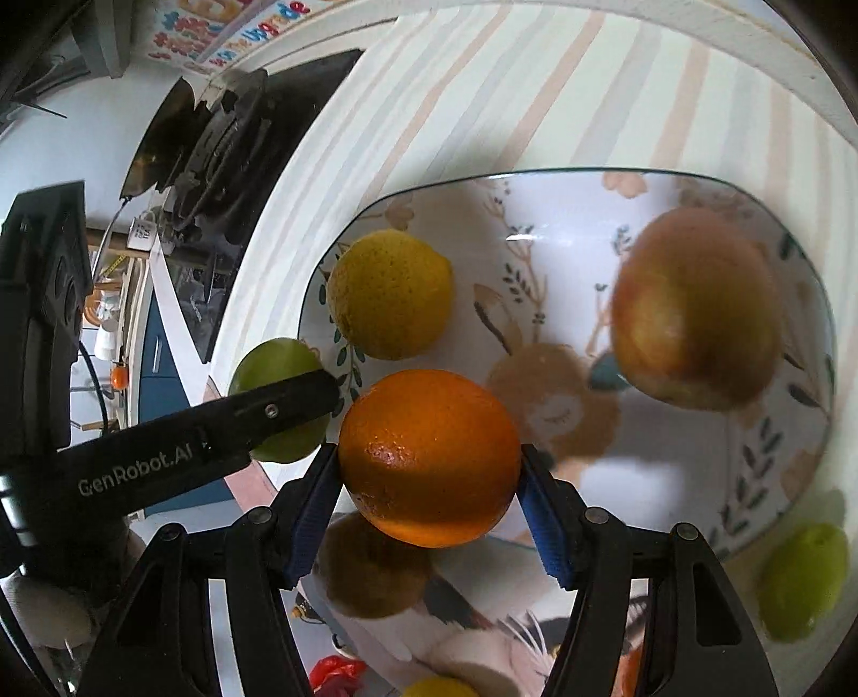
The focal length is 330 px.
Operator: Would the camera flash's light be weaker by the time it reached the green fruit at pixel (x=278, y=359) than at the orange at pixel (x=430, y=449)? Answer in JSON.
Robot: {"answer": "yes"}
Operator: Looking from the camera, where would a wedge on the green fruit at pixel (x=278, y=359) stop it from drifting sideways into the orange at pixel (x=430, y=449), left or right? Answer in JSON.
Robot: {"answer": "right"}
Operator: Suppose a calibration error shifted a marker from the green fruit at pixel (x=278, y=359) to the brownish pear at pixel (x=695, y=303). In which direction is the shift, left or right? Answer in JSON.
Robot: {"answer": "right"}
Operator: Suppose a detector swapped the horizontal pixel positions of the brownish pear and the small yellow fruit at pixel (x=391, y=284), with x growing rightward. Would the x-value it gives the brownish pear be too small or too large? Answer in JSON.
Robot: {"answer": "too small"}
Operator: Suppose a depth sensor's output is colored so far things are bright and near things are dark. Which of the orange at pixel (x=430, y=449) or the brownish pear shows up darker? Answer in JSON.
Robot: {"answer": "the brownish pear"}
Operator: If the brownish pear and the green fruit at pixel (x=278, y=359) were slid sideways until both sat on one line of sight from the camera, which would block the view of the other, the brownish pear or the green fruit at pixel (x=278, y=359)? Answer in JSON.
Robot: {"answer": "the brownish pear"}
